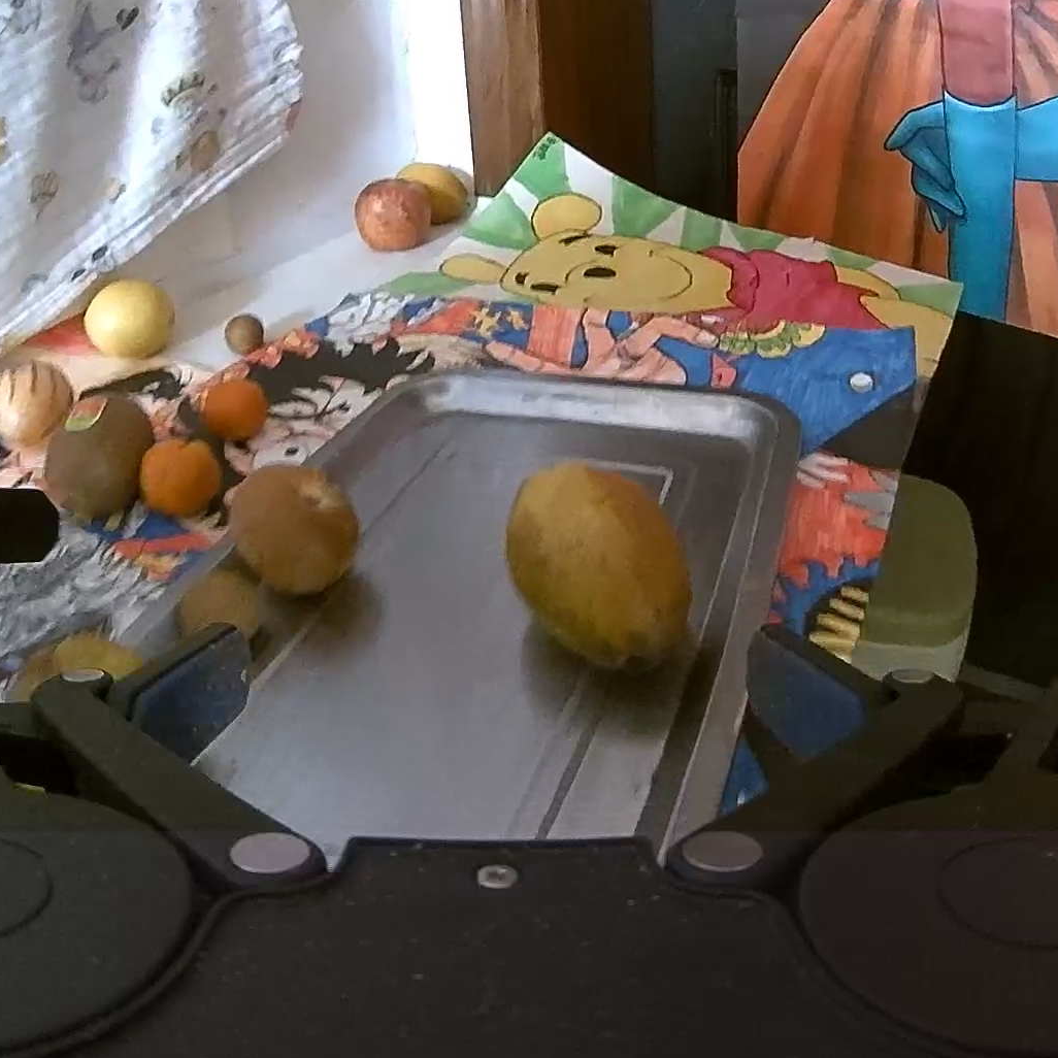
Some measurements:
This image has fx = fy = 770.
Input: Suppose the yellow-orange mango is pushed on its left side, camera view. Does it slide toward the brown round fruit located at (x=296, y=529)?
Output: No.
Input: Taking error as where the robot ended minus where it should be, in image x increasing rightward: if it should be at the yellow-orange mango but ended at the brown round fruit located at (x=296, y=529), is the error positive or negative?
Output: Negative.
